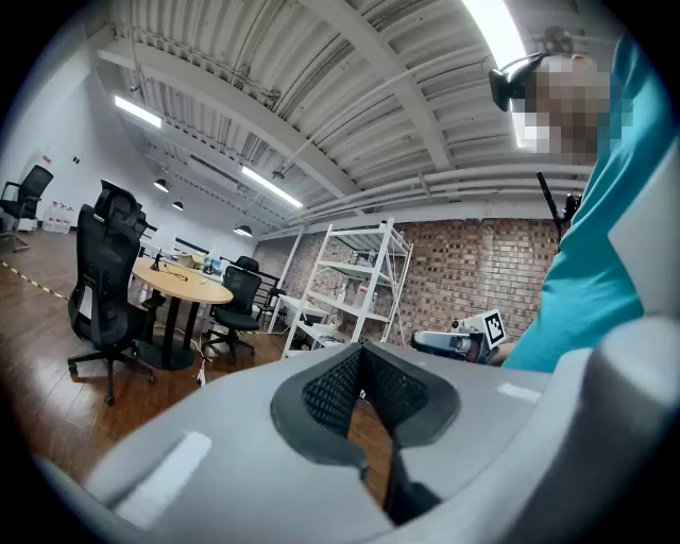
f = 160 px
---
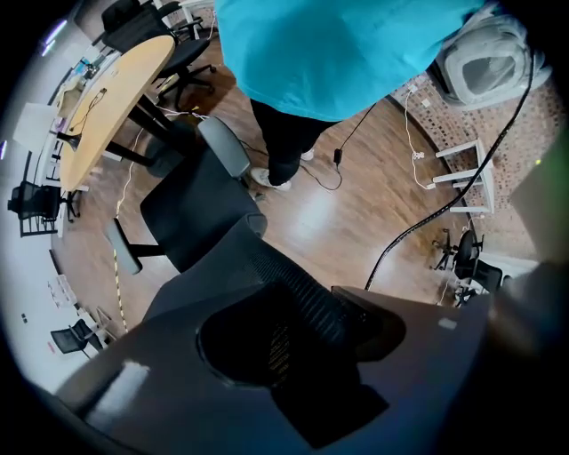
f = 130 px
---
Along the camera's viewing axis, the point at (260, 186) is 87.4 centimeters out.
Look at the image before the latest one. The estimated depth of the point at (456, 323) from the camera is 30.3 centimeters.
